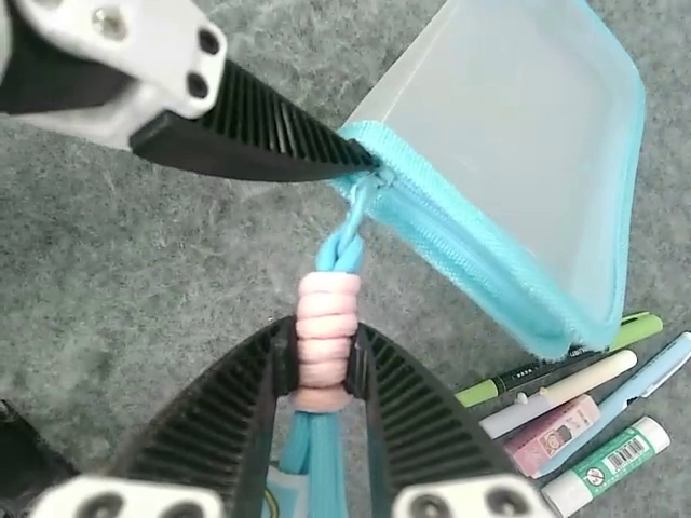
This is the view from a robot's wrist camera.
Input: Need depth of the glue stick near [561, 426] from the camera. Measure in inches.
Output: 11.4 inches
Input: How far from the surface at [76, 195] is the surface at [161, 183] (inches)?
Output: 1.7 inches
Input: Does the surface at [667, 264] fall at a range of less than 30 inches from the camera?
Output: yes
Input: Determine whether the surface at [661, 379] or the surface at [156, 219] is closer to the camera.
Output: the surface at [156, 219]
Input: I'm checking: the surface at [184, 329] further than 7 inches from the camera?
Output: yes
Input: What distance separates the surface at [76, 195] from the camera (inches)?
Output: 9.9 inches
